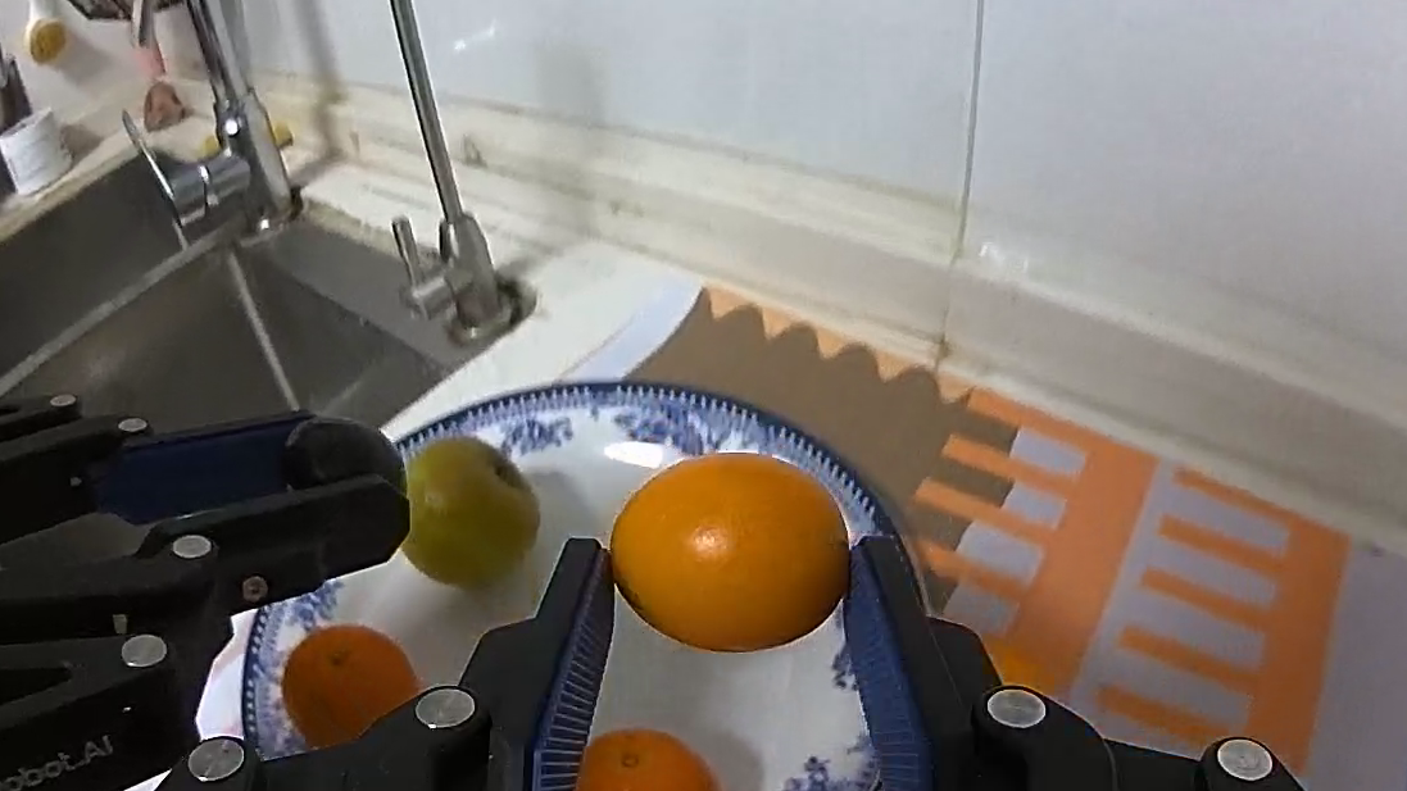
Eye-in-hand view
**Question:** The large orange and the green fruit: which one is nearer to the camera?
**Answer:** That's the large orange.

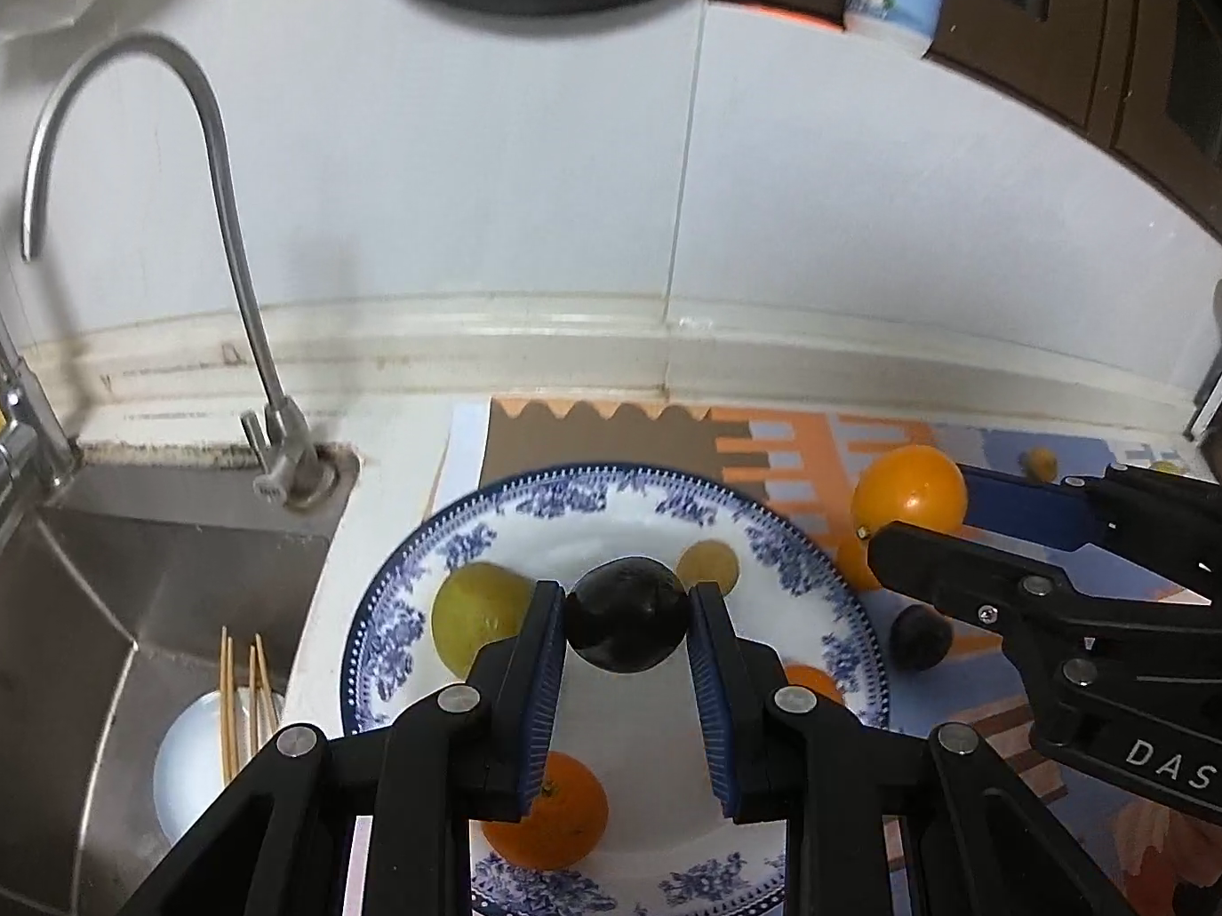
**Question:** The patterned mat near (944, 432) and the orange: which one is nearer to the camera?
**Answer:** That's the orange.

